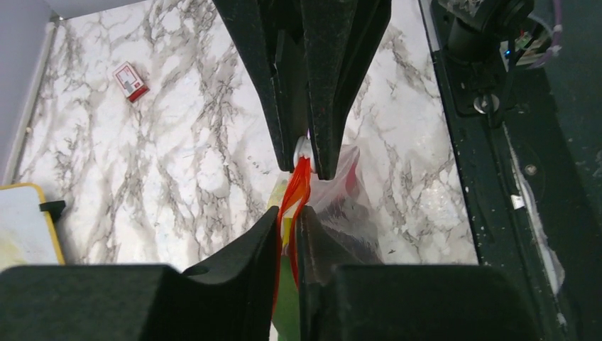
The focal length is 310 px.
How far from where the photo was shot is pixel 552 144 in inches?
14.29

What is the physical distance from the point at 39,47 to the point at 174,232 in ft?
1.797

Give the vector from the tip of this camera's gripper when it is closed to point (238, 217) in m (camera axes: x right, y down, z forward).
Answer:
(-0.083, 0.041, 0.271)

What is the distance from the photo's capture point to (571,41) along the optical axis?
398 mm

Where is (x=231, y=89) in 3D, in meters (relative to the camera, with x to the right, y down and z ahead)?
(-0.116, -0.135, 0.492)

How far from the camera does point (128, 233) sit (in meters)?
0.448

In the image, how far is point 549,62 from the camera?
15.55 inches

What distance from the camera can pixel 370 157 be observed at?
409 mm

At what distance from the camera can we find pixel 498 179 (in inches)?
14.47

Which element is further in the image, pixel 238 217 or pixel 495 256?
pixel 238 217

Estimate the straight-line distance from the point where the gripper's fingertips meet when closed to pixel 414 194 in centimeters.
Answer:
27.4

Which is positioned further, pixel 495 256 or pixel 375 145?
pixel 375 145

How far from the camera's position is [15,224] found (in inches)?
17.01

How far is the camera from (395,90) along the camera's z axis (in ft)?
1.418

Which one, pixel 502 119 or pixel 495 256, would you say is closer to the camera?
pixel 495 256

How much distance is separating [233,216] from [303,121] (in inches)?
12.49

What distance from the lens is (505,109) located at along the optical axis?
382mm

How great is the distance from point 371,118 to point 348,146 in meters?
0.052

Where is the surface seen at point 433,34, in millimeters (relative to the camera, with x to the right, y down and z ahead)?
(191, -206, 450)

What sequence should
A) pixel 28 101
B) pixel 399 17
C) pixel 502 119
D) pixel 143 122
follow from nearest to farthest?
pixel 502 119, pixel 399 17, pixel 143 122, pixel 28 101

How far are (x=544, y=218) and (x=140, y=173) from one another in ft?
1.783

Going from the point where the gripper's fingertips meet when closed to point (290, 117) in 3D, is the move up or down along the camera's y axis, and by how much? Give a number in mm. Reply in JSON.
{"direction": "up", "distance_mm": 40}

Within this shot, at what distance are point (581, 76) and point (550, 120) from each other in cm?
7.4

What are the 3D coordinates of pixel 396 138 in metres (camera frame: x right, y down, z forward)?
(0.123, -0.047, 0.410)

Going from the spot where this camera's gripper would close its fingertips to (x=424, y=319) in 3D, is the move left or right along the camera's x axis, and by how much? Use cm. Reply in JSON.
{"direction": "right", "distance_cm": 1.9}

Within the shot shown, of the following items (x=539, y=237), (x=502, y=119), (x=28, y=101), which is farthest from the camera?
(x=28, y=101)

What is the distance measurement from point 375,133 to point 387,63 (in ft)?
0.371
